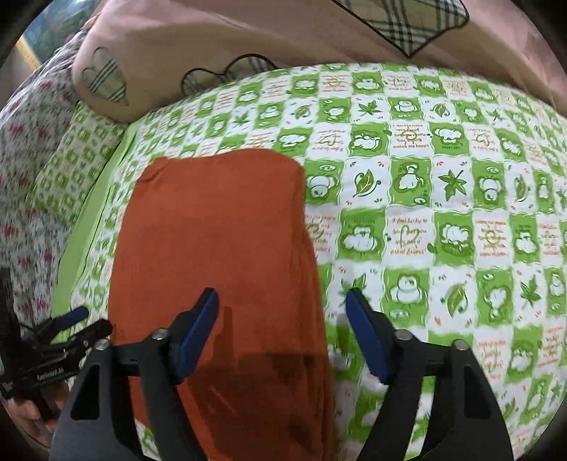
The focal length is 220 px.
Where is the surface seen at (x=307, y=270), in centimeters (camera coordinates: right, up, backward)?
(1.8, -2.5, -15.1)

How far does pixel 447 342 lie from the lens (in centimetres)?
10.3

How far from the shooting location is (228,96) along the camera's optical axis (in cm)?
26.7

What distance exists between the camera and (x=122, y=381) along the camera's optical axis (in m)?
0.057

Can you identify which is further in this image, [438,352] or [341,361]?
[341,361]

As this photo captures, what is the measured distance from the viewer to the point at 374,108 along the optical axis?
0.616 feet

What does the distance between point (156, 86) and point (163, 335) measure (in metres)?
0.456

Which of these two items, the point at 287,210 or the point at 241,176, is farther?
the point at 241,176

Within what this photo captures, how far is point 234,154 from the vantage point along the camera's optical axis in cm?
20.7

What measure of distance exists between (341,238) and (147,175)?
0.831ft

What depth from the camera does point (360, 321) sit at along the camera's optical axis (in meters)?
0.091

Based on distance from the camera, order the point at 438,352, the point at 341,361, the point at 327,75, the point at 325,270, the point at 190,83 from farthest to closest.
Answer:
the point at 190,83, the point at 327,75, the point at 325,270, the point at 341,361, the point at 438,352

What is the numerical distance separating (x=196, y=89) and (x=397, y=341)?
1.453 feet

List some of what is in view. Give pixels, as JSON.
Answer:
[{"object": "floral cloth", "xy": [28, 170]}]

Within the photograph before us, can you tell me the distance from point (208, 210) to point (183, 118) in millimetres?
229

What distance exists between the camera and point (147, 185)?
9.53 inches

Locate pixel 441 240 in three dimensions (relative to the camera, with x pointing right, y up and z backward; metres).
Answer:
(0.122, -0.005, -0.134)

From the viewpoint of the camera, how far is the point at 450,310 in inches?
4.42
